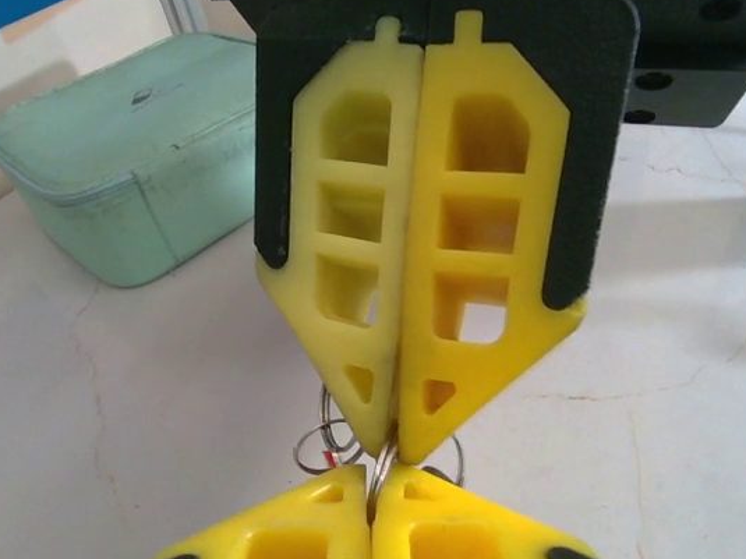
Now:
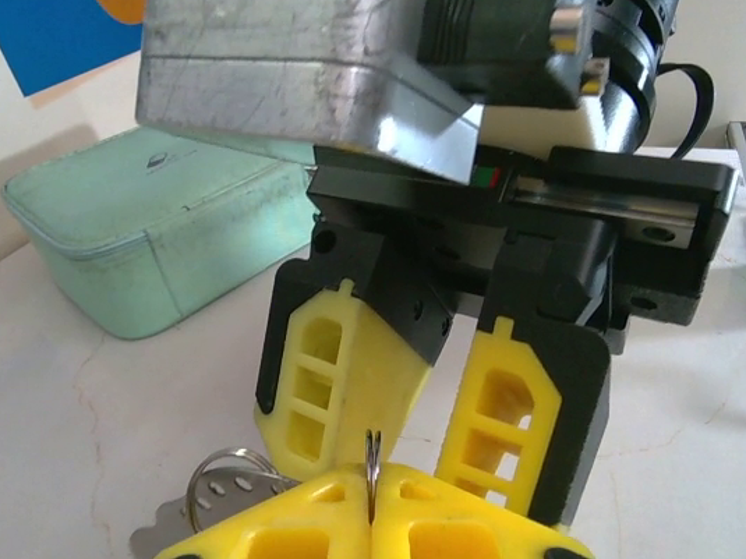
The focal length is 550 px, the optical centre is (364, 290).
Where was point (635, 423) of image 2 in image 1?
[654, 361]
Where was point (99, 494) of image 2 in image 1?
[102, 446]
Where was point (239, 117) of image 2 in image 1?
moved
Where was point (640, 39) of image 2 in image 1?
moved
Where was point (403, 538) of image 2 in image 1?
on the gripper
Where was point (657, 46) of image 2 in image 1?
moved
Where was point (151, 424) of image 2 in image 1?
[151, 374]
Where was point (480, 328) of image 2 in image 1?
moved
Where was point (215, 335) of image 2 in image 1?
[213, 280]
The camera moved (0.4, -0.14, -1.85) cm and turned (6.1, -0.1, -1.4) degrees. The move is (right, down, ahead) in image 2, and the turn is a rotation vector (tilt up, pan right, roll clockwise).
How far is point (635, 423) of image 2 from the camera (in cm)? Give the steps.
In image 1: (654, 361)
Lens distortion: small
With the camera's turn undone = (654, 361) rotated by (-6.1, 0.1, 1.4) degrees = (659, 429)
Shift in x = 659 - 635 = 24 px
Pixels from centre = 659 - 364 = 295 px
Depth = (focal length * move right - pixels from centre * move ahead) / shift = (550 * 0.4 - 295 * (-1.85)) / 24 = (220 - (-545.75)) / 24 = 765.75 / 24 = 31.9 cm
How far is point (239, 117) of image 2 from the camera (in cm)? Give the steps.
In image 1: it moved, so can't triangulate
Depth ≈ 6.8 cm
